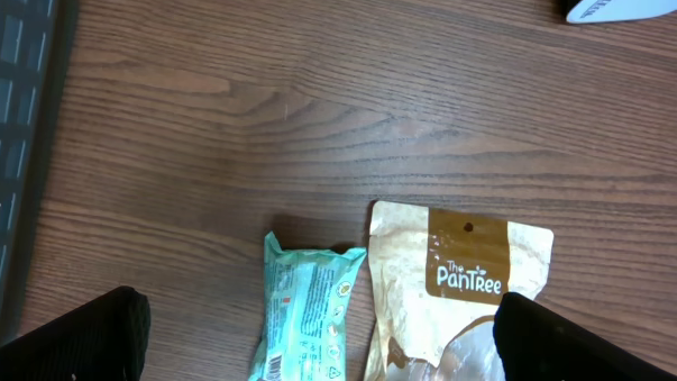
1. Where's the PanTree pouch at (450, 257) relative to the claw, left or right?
The answer is right.
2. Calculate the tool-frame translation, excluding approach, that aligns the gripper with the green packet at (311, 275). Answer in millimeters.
Go 5 mm left and 109 mm down.
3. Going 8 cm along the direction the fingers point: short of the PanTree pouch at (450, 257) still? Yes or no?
yes
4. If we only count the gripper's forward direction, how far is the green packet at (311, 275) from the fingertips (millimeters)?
Around 139 mm to go.
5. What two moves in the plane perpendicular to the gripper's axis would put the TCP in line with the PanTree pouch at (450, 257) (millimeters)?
Move 100 mm right and 102 mm down.
